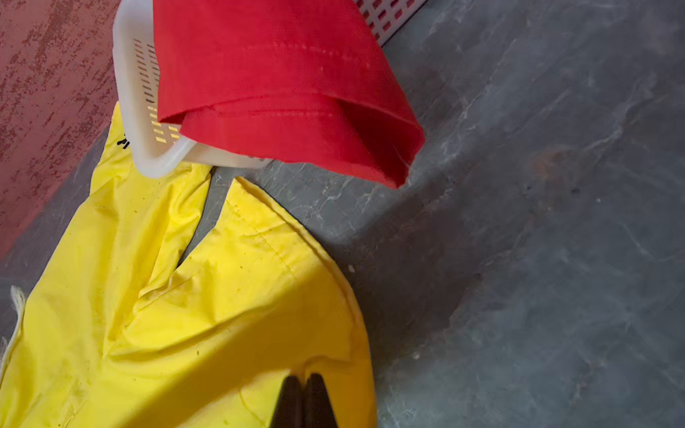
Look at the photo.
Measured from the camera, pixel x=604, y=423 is 16.7 cm away.
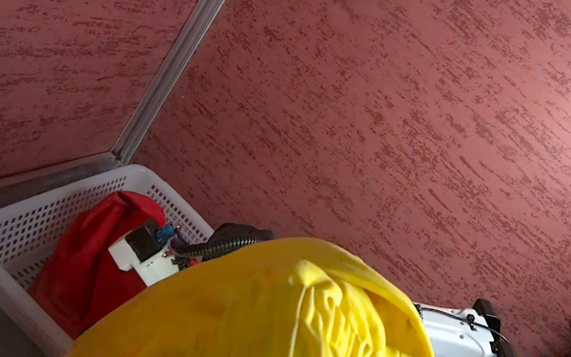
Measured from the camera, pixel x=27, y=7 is 56.6 cm away.
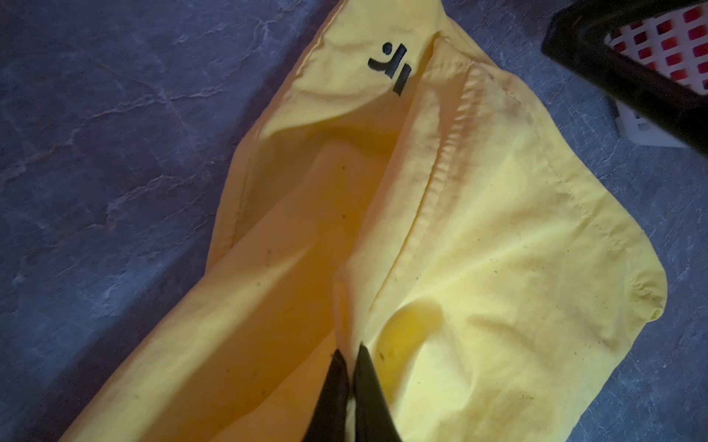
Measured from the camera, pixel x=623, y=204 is 22.3 cm away.
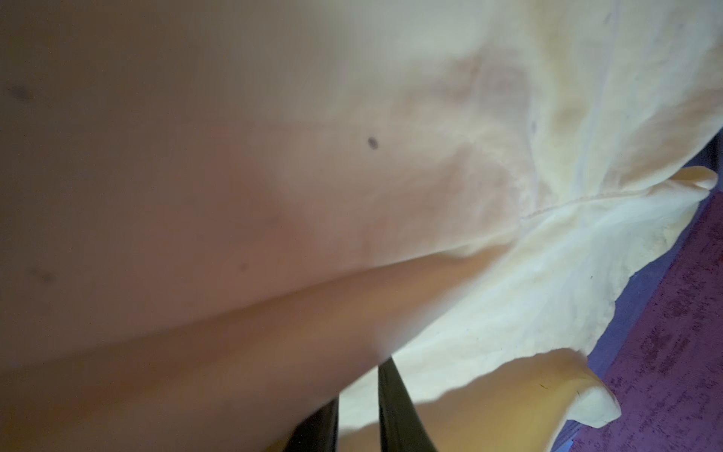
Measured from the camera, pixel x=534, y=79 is 8.5 cm away.
